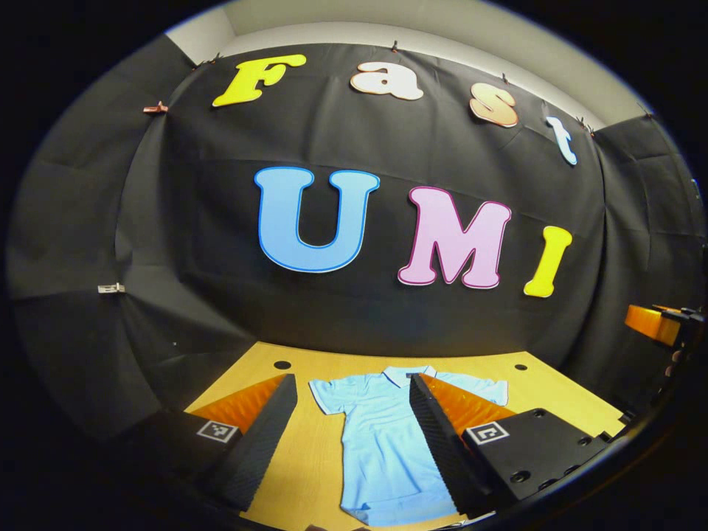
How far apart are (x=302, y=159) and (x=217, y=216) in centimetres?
30.9

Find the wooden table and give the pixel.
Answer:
(320, 457)

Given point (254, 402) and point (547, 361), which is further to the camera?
point (547, 361)

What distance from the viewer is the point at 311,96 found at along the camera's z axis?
0.556 meters

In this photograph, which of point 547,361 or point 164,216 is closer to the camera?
point 164,216

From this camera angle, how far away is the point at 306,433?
1.215ft

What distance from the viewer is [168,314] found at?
0.575m

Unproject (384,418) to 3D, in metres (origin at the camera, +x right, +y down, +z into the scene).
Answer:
(0.068, 0.405, 0.446)

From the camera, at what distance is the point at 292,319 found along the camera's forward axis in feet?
2.385

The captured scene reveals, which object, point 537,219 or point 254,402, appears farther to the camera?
point 537,219

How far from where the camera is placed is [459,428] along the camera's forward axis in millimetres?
73

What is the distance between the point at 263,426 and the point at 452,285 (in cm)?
68.5

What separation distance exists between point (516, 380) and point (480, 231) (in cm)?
58.0

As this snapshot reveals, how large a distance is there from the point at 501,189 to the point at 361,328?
67.6cm

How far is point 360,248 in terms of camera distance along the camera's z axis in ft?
2.115

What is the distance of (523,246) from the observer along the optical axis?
64.3 centimetres

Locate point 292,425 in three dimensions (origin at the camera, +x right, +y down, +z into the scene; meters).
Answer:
(-0.138, 0.389, 0.392)

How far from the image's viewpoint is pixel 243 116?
1.825ft
